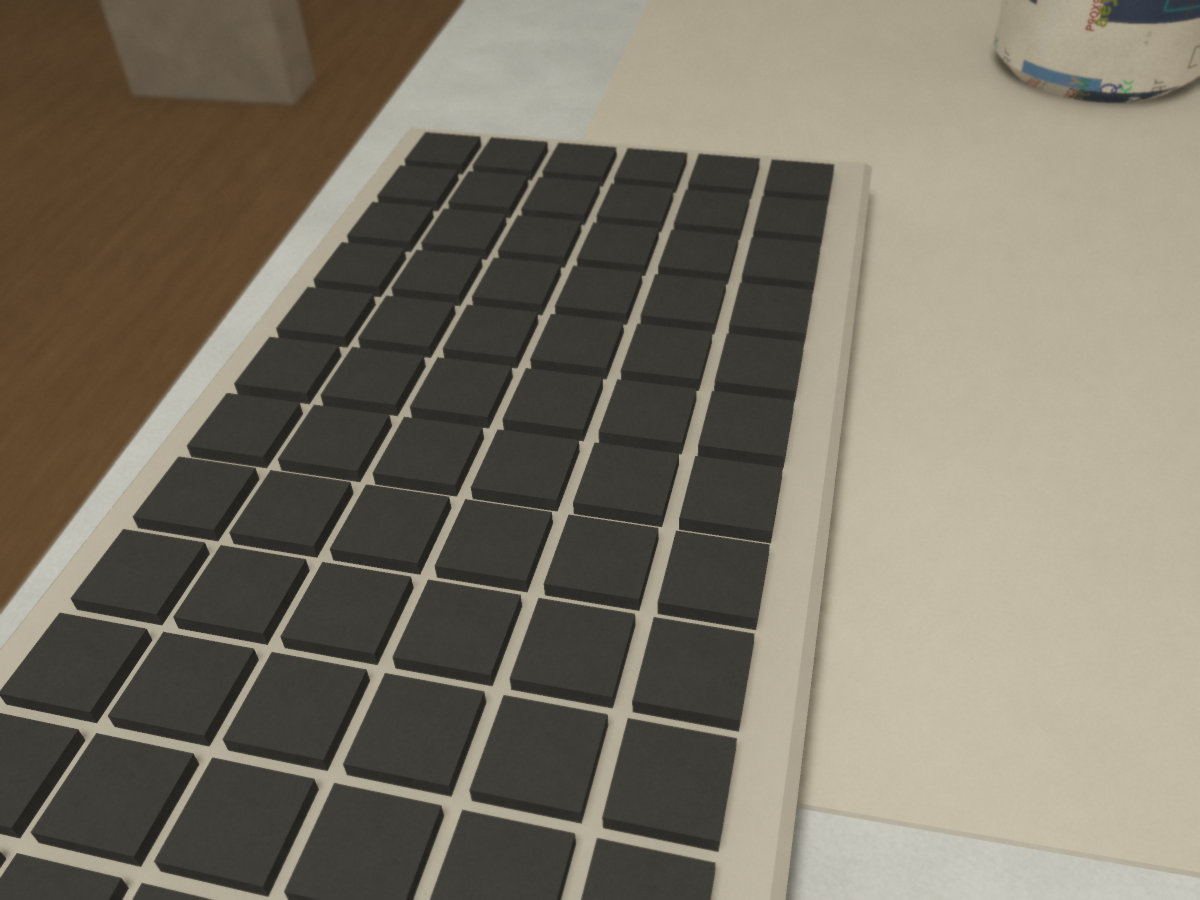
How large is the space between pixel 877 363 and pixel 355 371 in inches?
4.50

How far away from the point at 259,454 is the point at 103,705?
0.055 meters

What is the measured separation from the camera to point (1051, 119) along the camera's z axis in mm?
325

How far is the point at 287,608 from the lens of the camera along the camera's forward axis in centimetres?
17.9

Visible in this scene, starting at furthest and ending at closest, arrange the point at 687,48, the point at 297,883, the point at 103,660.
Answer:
the point at 687,48, the point at 103,660, the point at 297,883

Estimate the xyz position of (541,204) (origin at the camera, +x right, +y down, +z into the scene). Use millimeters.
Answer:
(-14, -60, 266)

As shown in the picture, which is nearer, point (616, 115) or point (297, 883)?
point (297, 883)

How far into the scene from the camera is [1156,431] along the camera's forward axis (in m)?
0.223

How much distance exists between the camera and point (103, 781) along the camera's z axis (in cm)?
15.3

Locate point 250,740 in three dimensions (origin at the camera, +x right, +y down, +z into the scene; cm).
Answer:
(-5.1, 4.2, 15.7)

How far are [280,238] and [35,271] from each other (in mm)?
366

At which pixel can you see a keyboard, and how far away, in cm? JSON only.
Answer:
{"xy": [467, 554], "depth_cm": 18.3}

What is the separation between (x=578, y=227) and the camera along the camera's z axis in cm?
25.8

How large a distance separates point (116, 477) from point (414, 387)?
0.067m

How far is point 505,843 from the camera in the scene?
14.4 cm

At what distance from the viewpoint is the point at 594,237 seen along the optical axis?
0.254 m

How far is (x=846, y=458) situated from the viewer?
0.221 meters

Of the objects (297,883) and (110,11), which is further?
(110,11)
